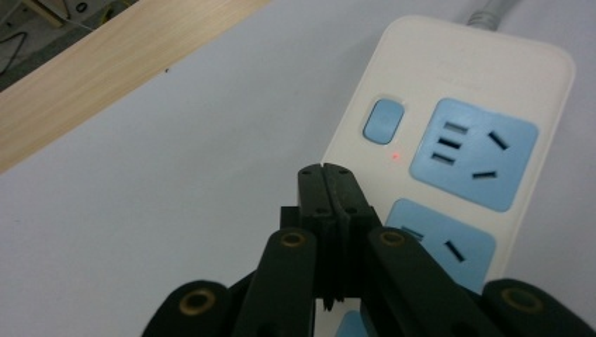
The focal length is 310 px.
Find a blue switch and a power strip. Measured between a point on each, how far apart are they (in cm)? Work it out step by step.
Blue switch: at (384, 121), depth ~ 11.8 cm
Power strip: at (446, 131), depth ~ 11.2 cm
Offset across the image ~ 2.1 cm
Depth offset = 11.8 - 11.2 = 0.6 cm
Total distance = sqrt(offset across the image**2 + depth offset**2) = sqrt(2.1**2 + 0.6**2) = 2.2 cm
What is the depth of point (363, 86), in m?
0.125
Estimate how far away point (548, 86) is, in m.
0.108
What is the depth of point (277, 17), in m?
0.182
